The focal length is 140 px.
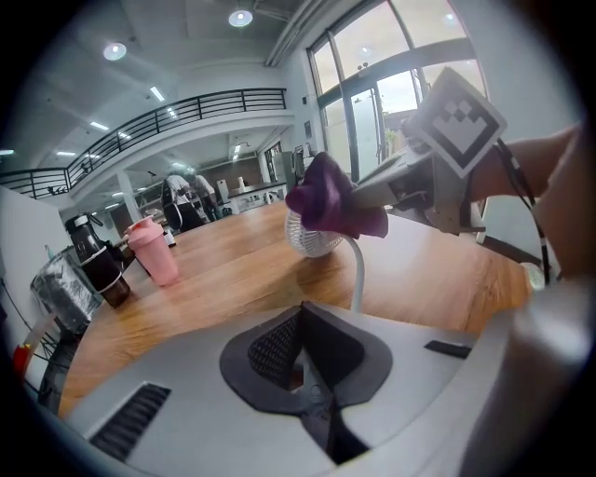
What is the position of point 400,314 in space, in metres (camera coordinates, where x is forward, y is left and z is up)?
(0.144, -0.131, -0.103)

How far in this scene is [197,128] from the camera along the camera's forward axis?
253.3cm

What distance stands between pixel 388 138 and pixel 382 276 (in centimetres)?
308.4

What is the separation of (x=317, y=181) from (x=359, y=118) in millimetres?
3474

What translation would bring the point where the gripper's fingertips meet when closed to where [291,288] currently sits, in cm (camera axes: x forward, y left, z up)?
(11.3, 2.2, -3.5)

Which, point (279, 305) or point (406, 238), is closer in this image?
point (279, 305)

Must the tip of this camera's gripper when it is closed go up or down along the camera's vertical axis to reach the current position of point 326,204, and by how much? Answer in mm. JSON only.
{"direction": "up", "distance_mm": 88}

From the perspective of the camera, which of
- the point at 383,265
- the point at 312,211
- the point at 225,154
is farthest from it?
the point at 225,154

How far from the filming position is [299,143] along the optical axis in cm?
379.8

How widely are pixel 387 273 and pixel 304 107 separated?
4.46m

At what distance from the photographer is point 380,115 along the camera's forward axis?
76.56 inches

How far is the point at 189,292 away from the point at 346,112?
377.5cm

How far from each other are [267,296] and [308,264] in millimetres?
101

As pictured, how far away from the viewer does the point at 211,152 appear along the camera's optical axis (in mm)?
4092

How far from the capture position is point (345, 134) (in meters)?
2.84

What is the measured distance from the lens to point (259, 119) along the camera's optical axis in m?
3.23

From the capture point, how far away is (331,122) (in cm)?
296.5

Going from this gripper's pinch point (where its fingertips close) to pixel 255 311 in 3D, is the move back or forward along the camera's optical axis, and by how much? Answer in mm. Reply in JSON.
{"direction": "forward", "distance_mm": 80}

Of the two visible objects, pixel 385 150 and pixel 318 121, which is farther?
pixel 318 121

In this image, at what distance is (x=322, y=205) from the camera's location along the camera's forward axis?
15.5 cm

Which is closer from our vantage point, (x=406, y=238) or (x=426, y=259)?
(x=426, y=259)

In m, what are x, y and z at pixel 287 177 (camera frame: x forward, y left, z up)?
(4.268, 0.394, 1.829)

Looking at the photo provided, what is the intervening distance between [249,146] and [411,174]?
6.09 metres

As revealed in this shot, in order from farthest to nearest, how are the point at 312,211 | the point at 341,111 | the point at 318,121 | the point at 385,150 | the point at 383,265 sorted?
the point at 318,121, the point at 341,111, the point at 385,150, the point at 383,265, the point at 312,211

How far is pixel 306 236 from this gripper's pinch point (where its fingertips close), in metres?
0.13

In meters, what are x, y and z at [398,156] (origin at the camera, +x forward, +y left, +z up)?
(0.142, -0.124, 0.098)

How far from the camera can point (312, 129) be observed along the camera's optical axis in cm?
315.2
